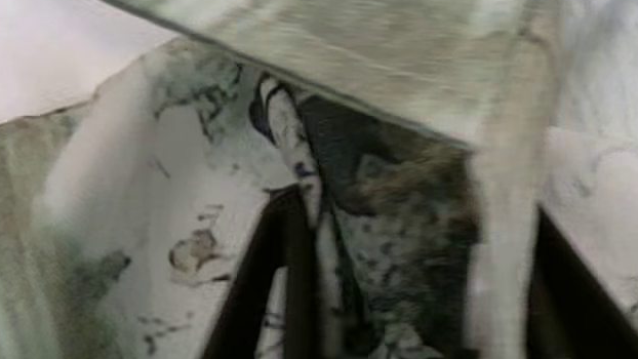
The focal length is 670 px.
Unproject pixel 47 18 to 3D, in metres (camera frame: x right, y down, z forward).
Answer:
(-0.062, -0.036, 0.157)

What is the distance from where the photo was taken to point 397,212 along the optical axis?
0.370 feet

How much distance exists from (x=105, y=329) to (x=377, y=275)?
0.173 ft

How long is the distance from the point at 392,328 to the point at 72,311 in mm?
60

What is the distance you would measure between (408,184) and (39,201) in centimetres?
7.3

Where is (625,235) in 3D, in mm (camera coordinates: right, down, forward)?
(61, 11, 131)

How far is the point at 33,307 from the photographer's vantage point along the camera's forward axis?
0.125 m

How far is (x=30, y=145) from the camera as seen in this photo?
140 mm

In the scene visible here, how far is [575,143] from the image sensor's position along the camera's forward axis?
14.2 centimetres

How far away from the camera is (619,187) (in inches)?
5.40

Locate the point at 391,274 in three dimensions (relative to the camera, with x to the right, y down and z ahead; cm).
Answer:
(1.2, 1.6, 11.3)

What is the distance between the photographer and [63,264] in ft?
0.422

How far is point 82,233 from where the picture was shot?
5.17 inches

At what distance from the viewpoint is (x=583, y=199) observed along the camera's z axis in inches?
5.32

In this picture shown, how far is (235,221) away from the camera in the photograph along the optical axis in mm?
131

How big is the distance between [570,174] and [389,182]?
1.84 inches
